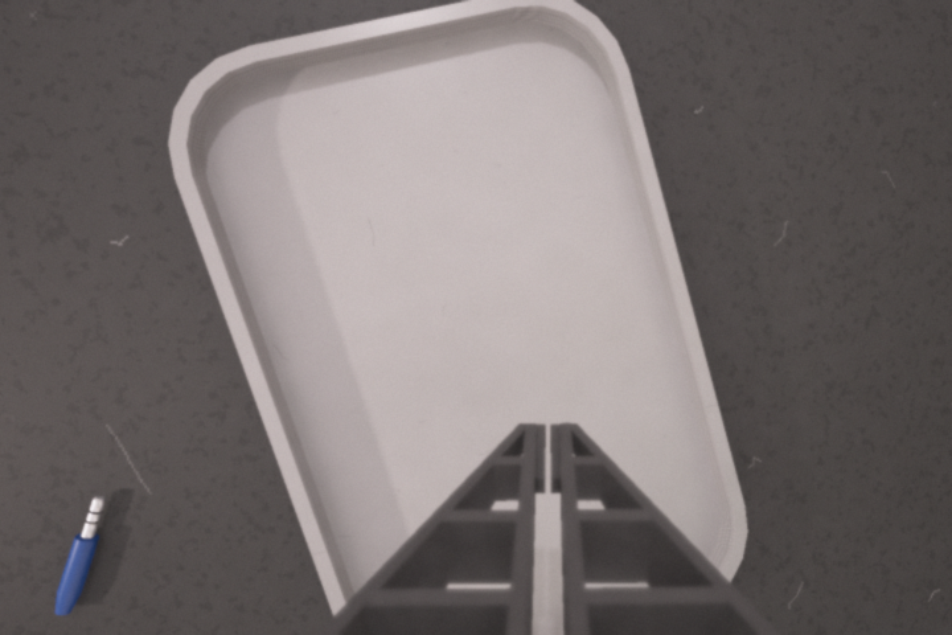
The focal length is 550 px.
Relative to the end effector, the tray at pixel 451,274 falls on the left.
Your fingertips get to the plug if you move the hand 157 mm left, 70 mm down and 31 mm forward.
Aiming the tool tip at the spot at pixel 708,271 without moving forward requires 67 mm right and 5 mm up.
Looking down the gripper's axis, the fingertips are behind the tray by 86 mm.
